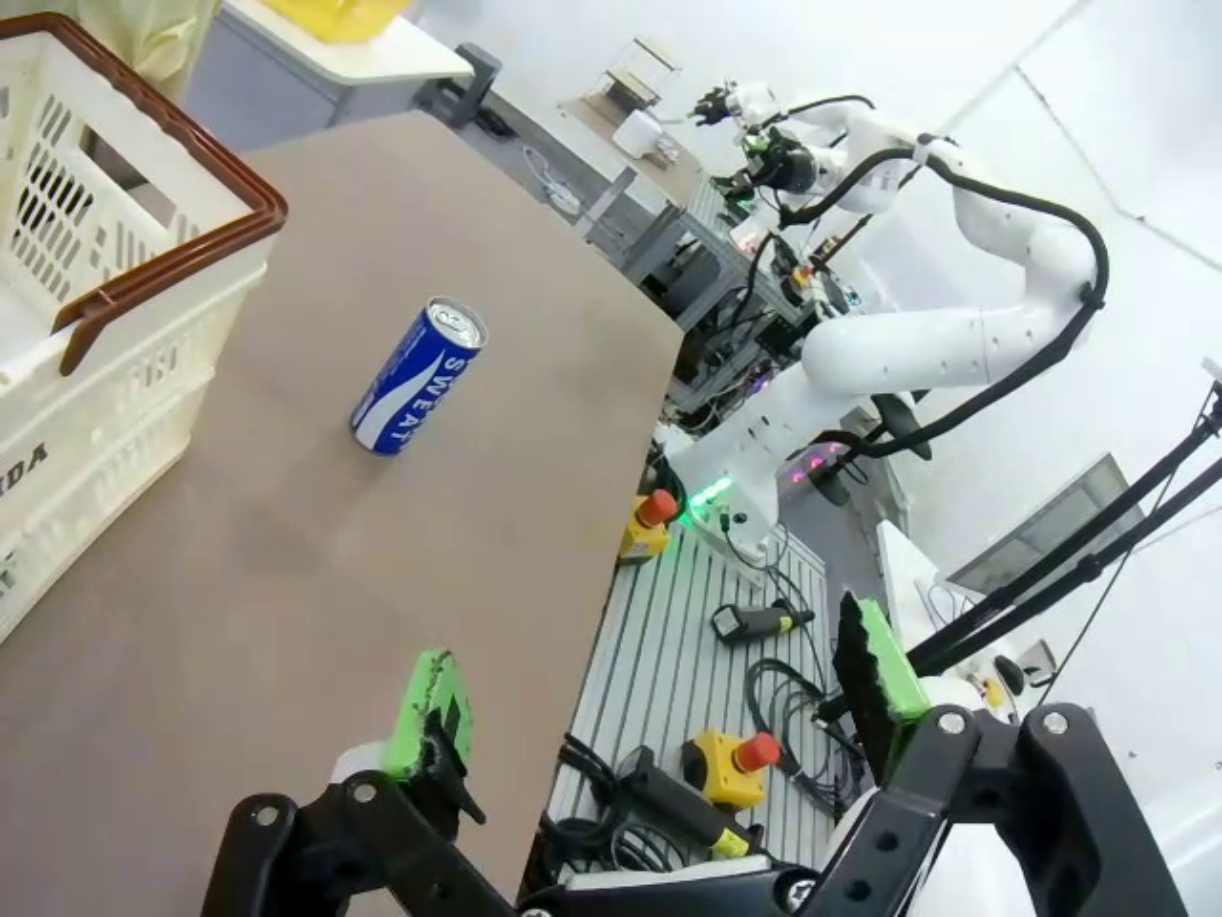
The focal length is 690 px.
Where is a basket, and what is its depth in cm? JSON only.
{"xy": [117, 289], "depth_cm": 21.1}
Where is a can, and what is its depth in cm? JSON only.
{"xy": [415, 377], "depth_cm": 48.7}
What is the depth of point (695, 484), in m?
1.052
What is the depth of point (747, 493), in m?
1.043
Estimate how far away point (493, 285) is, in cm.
82.6
